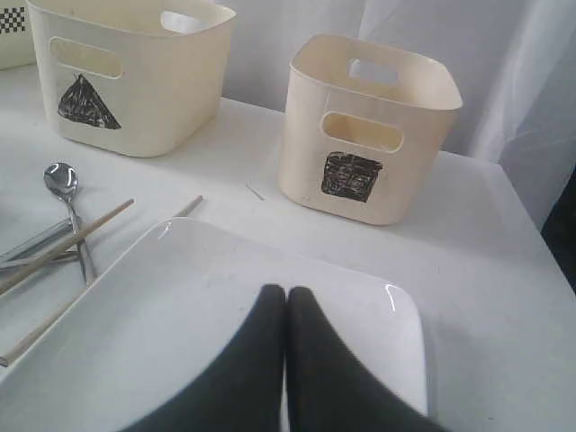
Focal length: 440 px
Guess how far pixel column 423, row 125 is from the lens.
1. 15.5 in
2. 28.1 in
1
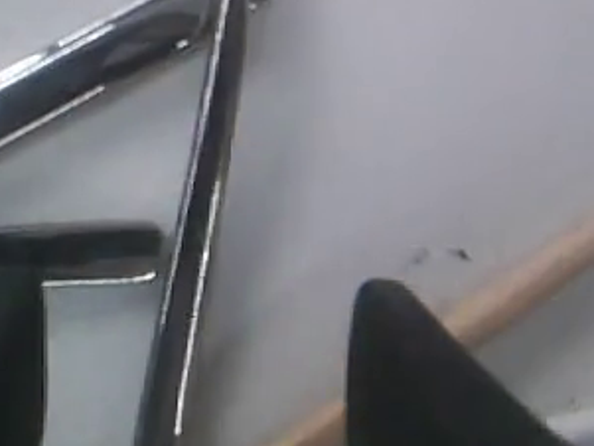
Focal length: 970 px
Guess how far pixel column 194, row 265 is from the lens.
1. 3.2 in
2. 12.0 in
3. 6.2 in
3
